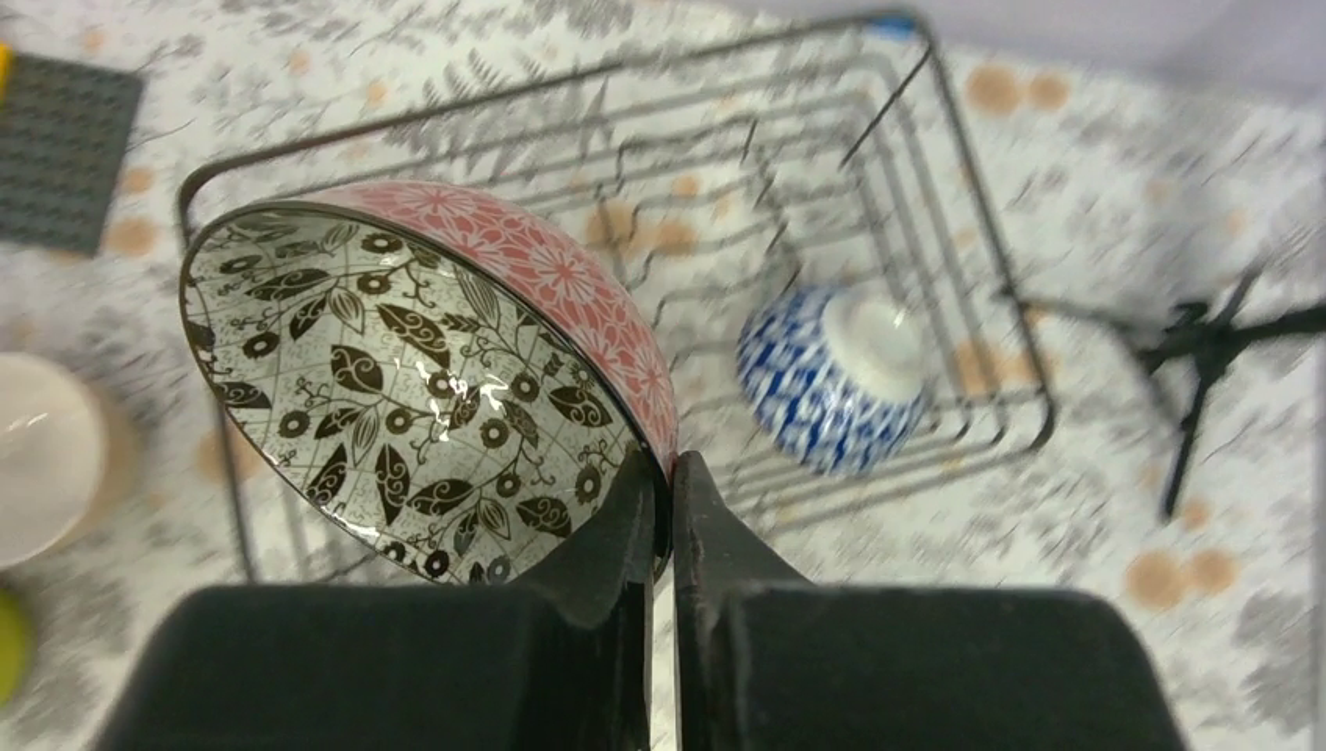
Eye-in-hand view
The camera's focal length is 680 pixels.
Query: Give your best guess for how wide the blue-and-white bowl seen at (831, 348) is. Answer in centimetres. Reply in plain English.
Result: The breadth of the blue-and-white bowl seen at (831, 348) is about 9.5 cm.
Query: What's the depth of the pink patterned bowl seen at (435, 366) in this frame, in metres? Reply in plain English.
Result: The pink patterned bowl seen at (435, 366) appears at a camera distance of 0.185 m.
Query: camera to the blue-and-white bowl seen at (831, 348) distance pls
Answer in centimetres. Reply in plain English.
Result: From the lens, the blue-and-white bowl seen at (831, 348) is about 34.7 cm away.
